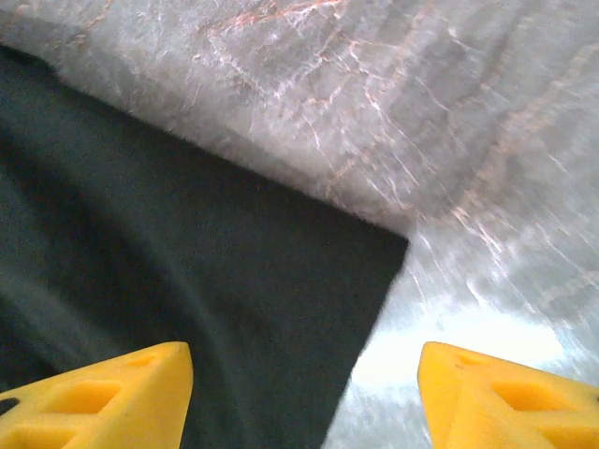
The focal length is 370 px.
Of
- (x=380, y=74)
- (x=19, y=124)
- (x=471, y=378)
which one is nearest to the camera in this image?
(x=471, y=378)

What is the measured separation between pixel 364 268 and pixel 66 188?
11.4 cm

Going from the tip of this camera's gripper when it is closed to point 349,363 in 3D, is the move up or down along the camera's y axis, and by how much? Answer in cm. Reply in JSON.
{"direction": "down", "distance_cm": 2.1}

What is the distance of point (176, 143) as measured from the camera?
0.446 feet

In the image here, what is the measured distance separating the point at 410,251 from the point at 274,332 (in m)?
0.061

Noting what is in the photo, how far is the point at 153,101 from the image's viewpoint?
5.44 inches

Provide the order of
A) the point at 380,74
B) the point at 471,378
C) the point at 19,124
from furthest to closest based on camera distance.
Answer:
1. the point at 19,124
2. the point at 380,74
3. the point at 471,378

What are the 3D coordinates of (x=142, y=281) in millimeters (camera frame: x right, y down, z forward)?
(-63, 23, 143)

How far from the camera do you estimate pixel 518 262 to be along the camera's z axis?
0.366 feet

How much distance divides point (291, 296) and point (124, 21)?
117 millimetres

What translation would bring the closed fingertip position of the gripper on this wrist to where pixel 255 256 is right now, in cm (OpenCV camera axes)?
(-1.8, -2.2, 4.1)

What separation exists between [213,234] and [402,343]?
0.265 ft

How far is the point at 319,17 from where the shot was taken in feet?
0.356

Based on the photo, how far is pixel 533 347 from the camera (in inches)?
4.67

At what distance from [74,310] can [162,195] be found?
58mm

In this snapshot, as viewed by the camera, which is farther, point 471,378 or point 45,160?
point 45,160

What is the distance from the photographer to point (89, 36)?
0.139 m

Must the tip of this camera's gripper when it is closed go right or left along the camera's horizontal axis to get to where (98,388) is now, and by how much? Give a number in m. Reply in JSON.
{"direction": "left", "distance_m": 0.040}

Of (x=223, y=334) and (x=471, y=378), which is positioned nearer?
(x=471, y=378)

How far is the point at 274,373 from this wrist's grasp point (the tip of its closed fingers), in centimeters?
6.1

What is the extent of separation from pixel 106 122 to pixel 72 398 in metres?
0.099

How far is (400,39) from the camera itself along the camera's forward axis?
0.338 ft

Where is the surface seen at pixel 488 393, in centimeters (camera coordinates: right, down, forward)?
(3.4, 3.1, 6.6)

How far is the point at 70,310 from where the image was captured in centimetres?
13.9

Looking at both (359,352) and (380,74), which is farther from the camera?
(359,352)

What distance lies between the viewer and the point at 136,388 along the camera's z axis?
0.221ft

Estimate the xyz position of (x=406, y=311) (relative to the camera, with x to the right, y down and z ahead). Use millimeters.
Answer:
(37, 32, 130)
